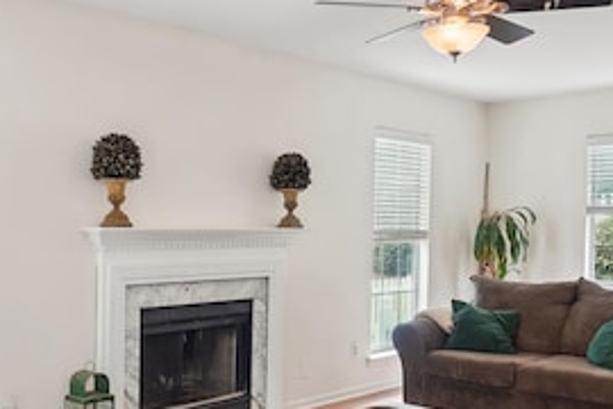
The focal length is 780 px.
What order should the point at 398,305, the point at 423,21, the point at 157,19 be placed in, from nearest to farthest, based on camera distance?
the point at 423,21, the point at 157,19, the point at 398,305

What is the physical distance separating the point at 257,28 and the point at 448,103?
8.78 feet

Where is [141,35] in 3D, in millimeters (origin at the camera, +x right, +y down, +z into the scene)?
(-926, -933, 4361)

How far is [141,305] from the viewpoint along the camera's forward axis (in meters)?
4.28

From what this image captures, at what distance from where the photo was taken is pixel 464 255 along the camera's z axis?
695cm

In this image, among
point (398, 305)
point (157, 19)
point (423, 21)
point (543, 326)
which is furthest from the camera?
point (398, 305)

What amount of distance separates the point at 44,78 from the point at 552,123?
4.52 meters

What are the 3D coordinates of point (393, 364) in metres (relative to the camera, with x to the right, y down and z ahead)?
(0.68, 1.28, 6.17)

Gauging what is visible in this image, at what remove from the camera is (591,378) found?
441 centimetres

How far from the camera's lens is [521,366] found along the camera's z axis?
15.3ft

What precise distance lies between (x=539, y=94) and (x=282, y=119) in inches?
104

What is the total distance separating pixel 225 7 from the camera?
4.17 m

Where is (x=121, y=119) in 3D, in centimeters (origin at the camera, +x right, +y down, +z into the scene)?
(-102, -46, 424)

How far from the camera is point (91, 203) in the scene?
13.4 feet

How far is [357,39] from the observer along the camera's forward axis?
4.88 m

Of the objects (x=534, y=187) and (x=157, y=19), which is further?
(x=534, y=187)

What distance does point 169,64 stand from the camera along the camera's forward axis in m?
4.51

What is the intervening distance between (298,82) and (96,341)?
2.30m

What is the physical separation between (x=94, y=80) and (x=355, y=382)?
3030 millimetres

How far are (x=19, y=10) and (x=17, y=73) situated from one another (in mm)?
307

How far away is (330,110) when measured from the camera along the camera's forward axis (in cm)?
561

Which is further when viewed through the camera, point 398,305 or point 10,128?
point 398,305

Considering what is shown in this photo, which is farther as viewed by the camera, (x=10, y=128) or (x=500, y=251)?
(x=500, y=251)
